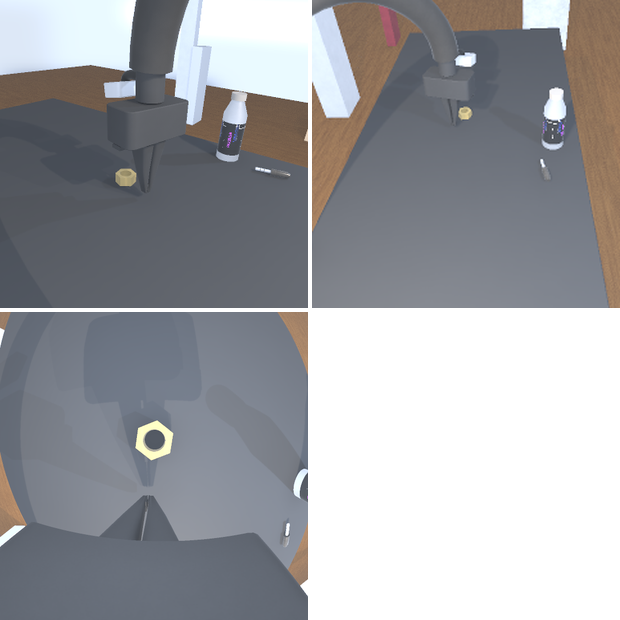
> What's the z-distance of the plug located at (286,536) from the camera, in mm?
166mm.
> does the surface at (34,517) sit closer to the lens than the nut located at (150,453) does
No.
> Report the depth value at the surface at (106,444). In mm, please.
The depth is 150mm.
